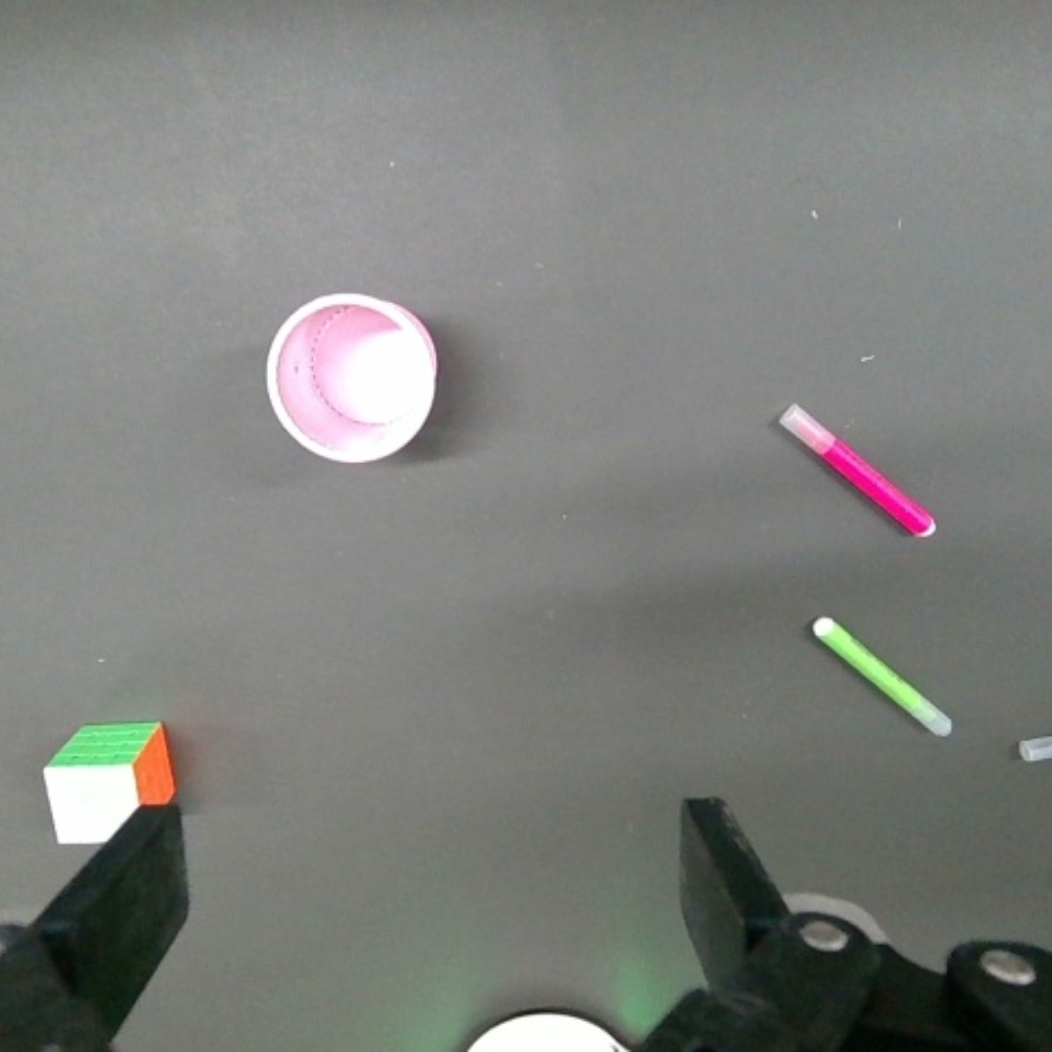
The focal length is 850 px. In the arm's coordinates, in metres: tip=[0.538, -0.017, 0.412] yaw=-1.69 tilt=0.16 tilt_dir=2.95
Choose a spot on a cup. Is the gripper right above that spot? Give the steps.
Cup: at (353, 362)
Going straight down, the gripper lands at: (480, 474)
Error right in the image ≈ -0.078 m
Error up in the image ≈ 0.075 m
Image right, in the arm's axes = (cos(yaw), sin(yaw)) = (cos(-1.69), sin(-1.69)) = (-0.119, -0.993)
Image up, in the arm's axes = (-sin(yaw), cos(yaw)) = (0.993, -0.119)
Move = error right × image right + error up × image up = -0.078 × (-0.119, -0.993) + 0.075 × (0.993, -0.119) = (0.084, 0.069) m
New position = tip + move = (0.538, -0.017) + (0.084, 0.069) = (0.622, 0.052) m
Length of the move = √(0.084² + 0.069²) = 0.109 m
Lined up (within 0.02 m)? 0.109 ≥ 0.02, so no
